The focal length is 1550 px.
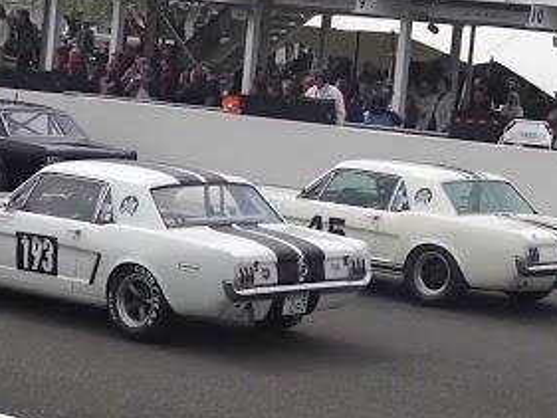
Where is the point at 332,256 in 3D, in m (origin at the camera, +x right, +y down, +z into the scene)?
(0.40, 0.35, 11.58)

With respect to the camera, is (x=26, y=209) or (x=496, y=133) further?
(x=496, y=133)

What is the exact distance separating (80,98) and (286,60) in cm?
1234

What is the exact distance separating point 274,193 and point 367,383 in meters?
5.42

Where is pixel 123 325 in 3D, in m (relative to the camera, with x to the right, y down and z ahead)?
(-1.14, 0.86, 11.65)

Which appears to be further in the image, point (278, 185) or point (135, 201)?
point (278, 185)

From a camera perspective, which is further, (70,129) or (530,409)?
(70,129)

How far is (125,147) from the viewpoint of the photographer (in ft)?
75.3

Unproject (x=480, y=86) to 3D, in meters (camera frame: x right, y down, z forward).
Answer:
(3.47, -2.11, 26.51)

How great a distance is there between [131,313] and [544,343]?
3.46 meters

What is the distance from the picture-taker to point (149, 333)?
1145cm

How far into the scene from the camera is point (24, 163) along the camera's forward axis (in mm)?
19180

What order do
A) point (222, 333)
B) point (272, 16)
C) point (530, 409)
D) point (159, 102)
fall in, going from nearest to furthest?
1. point (530, 409)
2. point (222, 333)
3. point (159, 102)
4. point (272, 16)

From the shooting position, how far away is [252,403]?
973 centimetres

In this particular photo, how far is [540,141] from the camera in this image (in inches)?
758

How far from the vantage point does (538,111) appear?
28.0 m

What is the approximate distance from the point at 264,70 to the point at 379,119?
20.3 ft

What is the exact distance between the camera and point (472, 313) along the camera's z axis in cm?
1413

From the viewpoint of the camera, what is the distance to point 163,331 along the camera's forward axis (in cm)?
1143

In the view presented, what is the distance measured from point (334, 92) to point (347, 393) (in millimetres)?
13452

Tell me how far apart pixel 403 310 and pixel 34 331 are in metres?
3.75

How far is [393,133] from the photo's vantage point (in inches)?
789

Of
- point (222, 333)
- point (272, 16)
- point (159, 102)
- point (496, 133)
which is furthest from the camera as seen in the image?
point (272, 16)
